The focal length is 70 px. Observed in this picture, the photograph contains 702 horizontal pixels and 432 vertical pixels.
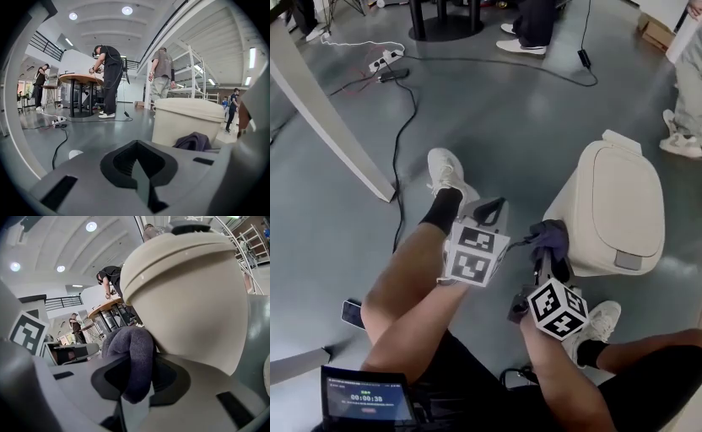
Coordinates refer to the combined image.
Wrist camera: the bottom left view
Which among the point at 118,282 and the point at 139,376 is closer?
the point at 139,376

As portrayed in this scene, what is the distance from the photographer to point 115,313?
231.7cm

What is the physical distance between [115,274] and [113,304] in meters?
0.654

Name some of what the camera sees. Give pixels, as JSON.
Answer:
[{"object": "cloth", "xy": [133, 359]}]

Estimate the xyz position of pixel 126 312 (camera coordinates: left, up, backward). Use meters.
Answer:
(0.253, 0.352, -2.195)

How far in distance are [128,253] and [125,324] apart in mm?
7282

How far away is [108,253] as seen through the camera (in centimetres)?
410.9

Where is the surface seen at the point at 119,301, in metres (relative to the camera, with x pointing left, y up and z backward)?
(0.363, 0.505, -1.568)

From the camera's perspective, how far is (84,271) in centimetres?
472.7

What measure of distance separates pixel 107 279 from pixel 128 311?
117.5 cm

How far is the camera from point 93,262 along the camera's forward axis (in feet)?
14.117

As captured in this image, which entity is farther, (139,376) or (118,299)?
(118,299)

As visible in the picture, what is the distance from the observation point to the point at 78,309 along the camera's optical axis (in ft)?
14.729

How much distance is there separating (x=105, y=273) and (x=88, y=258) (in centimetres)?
568.7

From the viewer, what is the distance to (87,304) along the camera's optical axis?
4733 mm

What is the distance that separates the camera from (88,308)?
4758mm

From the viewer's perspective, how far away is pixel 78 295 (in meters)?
4.873
